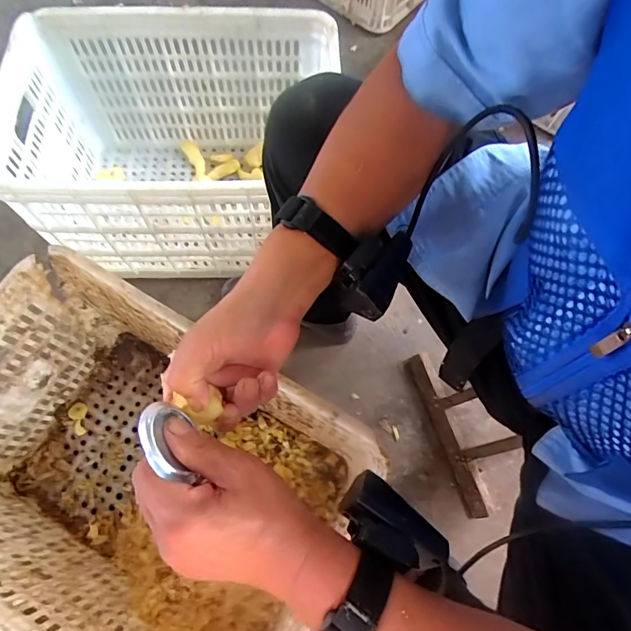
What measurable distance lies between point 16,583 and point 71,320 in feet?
1.117

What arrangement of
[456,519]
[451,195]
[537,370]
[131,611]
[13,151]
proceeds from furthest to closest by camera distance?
[456,519], [13,151], [131,611], [451,195], [537,370]

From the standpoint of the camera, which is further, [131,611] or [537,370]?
[131,611]

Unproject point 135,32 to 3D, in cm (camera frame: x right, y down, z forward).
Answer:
(-29.1, -45.6, 67.5)

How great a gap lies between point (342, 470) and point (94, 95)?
2.790 feet

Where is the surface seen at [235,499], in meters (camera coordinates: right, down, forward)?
(-0.049, 0.112, 0.248)

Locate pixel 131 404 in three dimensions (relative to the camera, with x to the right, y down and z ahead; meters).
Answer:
(-0.329, 0.159, 0.723)

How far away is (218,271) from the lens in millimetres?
827

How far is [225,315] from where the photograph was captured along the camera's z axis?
28.4 centimetres

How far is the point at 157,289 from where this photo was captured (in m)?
0.832

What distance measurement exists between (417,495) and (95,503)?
541mm

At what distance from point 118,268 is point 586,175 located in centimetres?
76.6

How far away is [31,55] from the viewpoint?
68.4cm

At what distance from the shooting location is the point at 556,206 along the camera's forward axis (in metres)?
0.244

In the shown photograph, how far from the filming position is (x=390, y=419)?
75.7 centimetres

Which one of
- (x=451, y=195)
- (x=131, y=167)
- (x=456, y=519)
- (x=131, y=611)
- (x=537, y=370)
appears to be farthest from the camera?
(x=131, y=167)

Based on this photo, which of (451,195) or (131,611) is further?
(131,611)

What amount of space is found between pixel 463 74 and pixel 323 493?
0.612 m

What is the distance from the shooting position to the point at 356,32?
115.0 centimetres

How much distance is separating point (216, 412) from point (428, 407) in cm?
54.6

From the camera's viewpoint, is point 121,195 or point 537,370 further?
point 121,195

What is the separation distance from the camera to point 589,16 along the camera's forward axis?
0.216m

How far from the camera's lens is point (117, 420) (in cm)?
71.3
